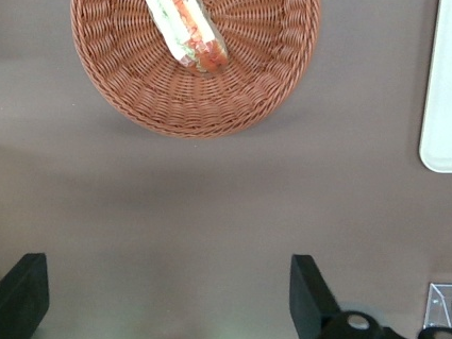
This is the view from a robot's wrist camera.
For alignment with the basket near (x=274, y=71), would you move the gripper left or right?
right
How far away is the sandwich from the hand's fingertips, in mm? Number only.
322
how much further does the gripper need to advance to be level with the basket
I need it in mm. Number only.
371
